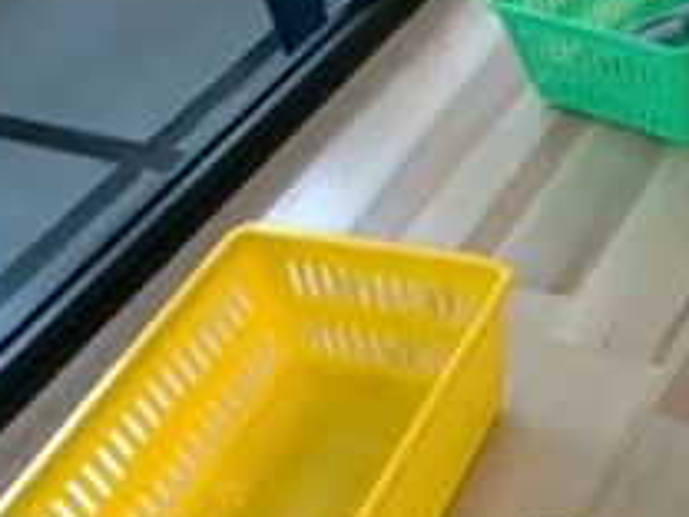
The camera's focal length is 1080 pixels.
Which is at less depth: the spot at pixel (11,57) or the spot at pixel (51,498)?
The spot at pixel (51,498).
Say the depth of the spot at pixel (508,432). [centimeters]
37.0 cm.
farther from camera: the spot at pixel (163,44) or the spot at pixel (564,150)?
The spot at pixel (163,44).
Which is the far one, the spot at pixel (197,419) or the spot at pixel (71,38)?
The spot at pixel (71,38).
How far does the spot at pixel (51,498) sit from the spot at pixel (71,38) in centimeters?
265.5 cm.
